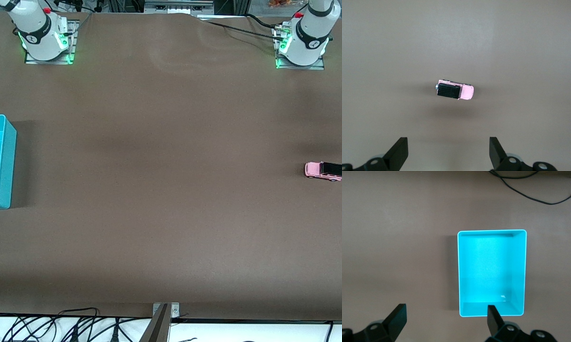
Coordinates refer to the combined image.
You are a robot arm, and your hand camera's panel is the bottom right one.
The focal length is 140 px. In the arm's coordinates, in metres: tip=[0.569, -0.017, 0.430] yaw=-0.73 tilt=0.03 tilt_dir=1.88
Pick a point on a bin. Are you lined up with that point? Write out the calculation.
Bin: pixel (492, 232)
Going straight down, the gripper lands at: (456, 261)
Offset right in the picture ≈ 0.133 m
Offset up in the picture ≈ 0.112 m
Picture right, in the arm's axes = (cos(yaw), sin(yaw)) = (cos(-0.73), sin(-0.73)) = (0.745, -0.667)
Picture up, in the arm's axes = (-sin(yaw), cos(yaw)) = (0.667, 0.745)
Move = offset right × picture right + offset up × picture up = 0.133 × (0.745, -0.667) + 0.112 × (0.667, 0.745) = (0.174, -0.005) m
New position = tip + move = (0.569, -0.017) + (0.174, -0.005) = (0.743, -0.022) m
Distance to move = √(0.174² + (-0.005)²) = 0.174 m
Lined up (within 0.02 m)? 0.174 ≥ 0.02, so no
